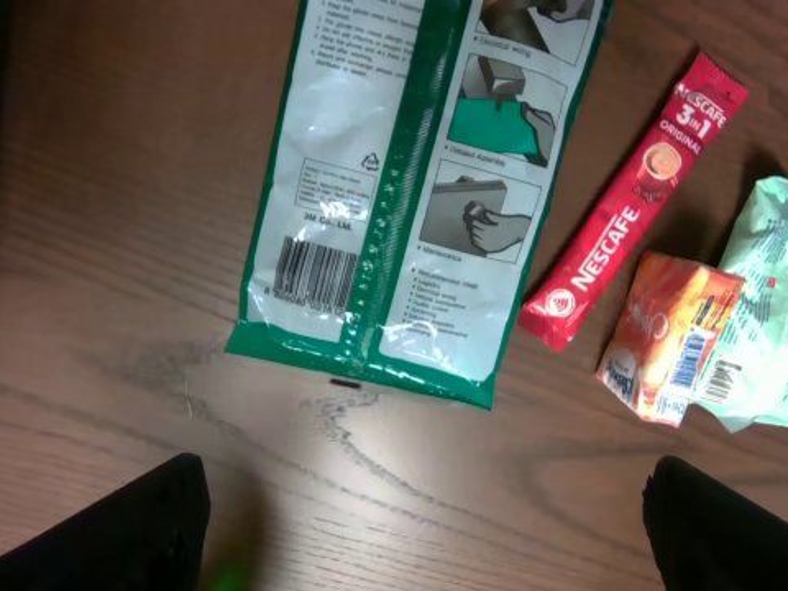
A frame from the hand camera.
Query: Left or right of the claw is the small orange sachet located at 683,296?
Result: right
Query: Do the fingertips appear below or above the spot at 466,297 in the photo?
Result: below
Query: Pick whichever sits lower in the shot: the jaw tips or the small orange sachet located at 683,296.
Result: the jaw tips
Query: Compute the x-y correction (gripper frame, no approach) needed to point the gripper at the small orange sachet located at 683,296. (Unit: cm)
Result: right: 11.4 and down: 3.0
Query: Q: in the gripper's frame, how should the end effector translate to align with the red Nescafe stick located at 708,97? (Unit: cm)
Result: right: 13.6 and up: 4.6
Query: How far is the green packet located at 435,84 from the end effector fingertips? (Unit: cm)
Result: 19.1
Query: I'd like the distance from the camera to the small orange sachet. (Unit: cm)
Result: 23.2
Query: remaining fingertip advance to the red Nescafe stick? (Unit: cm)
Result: 19.8
